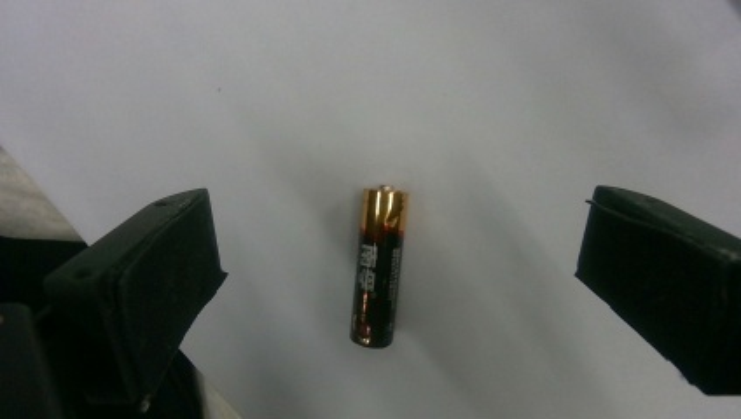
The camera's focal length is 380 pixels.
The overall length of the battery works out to 50 mm.
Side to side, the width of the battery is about 13 mm.
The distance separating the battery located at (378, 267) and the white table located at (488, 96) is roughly 66 mm.
